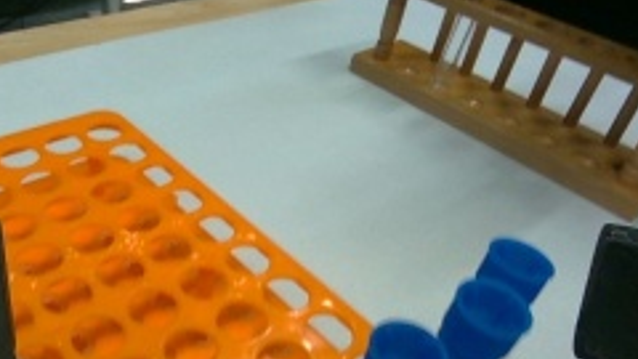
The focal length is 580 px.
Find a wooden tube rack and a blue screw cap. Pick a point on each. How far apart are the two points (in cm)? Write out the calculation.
Wooden tube rack: at (612, 174), depth: about 37.9 cm
Blue screw cap: at (487, 320), depth: about 12.5 cm
Offset across the image: about 20.0 cm
Depth offset = 37.9 - 12.5 = 25.4 cm
Total distance = sqrt(offset across the image^2 + depth offset^2) = sqrt(20.0^2 + 25.4^2) = 32.3 cm
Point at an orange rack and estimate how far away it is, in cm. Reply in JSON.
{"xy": [182, 331], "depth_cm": 20.1}
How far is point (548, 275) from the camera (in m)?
0.14
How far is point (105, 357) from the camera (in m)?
0.19
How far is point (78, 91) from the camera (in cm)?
41.7
